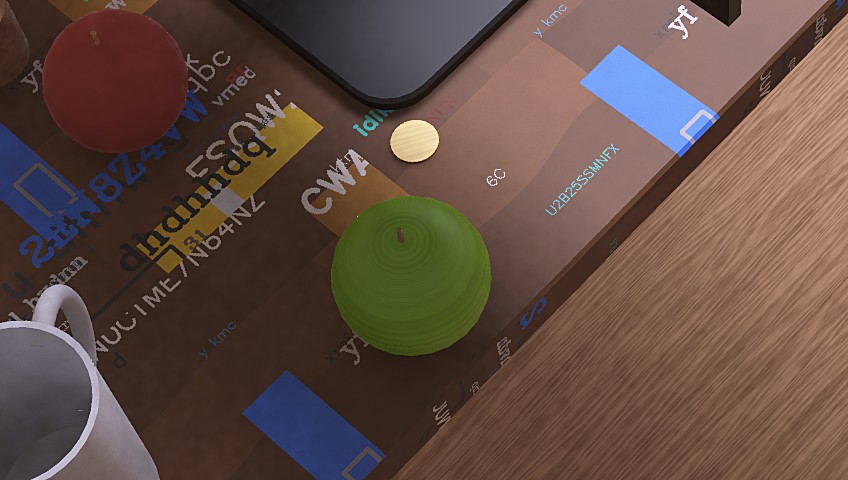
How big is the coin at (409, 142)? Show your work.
Physical size: about 2.4 cm
Edge pixels: (390, 142), (438, 142)
Size in the image = 438 - 390 = 48 px
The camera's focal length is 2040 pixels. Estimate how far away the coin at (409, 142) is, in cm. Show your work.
Depth = focal length * physical size / size in the image = 2040 * 2.4 / 48 = 102.0 cm
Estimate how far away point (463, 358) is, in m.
0.95
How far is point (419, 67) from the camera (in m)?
1.02
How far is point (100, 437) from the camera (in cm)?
84.6
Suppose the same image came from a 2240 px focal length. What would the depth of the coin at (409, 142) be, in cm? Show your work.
Depth = focal length * physical size / size in the image = 2240 * 2.4 / 48 = 112.0 cm
